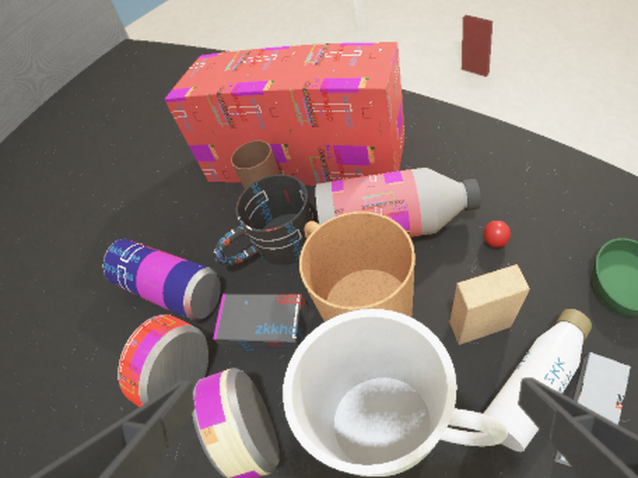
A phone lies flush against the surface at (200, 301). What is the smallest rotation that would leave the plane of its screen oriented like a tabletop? 90°
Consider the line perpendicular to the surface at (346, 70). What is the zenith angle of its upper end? 0°
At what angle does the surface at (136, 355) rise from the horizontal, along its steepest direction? 8°
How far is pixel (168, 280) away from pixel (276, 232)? 11.1 cm
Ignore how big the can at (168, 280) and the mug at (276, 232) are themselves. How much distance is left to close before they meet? 0.8 cm
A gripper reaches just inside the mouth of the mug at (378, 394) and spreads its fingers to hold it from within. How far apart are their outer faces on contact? 8.5 cm
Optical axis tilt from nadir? 38°
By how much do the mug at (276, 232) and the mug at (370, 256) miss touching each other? 1.4 cm
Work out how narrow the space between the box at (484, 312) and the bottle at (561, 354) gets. 2.6 cm
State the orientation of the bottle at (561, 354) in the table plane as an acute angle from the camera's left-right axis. 44°
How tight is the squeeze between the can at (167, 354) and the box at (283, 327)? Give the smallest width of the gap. 0.7 cm
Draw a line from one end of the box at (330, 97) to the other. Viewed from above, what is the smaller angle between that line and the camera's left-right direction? 14°
